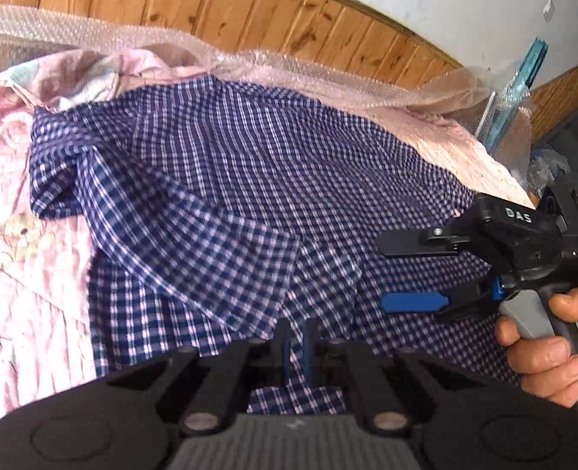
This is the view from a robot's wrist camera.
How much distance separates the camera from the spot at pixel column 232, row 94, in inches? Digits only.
17.1
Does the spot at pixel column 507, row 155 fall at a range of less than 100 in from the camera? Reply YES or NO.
YES
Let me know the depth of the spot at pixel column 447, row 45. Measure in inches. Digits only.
28.7
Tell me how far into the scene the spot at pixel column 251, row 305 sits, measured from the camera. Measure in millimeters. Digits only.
240
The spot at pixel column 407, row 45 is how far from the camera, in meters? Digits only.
0.666
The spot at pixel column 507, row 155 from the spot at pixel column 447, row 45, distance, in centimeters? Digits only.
60.2
